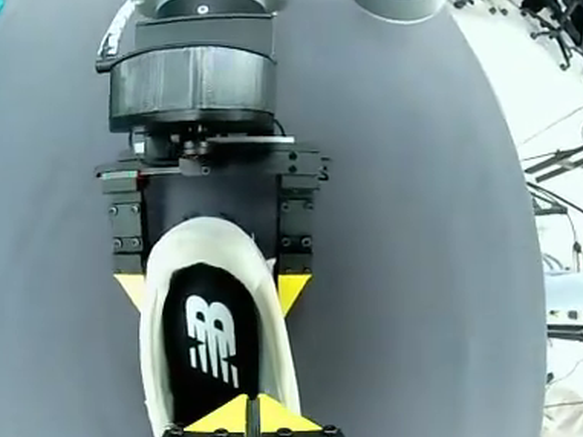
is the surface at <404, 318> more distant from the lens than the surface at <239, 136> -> yes
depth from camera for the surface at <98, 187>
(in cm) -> roughly 23.0 cm
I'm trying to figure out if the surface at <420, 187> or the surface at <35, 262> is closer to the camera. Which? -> the surface at <35, 262>
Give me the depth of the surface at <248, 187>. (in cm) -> roughly 25.0 cm
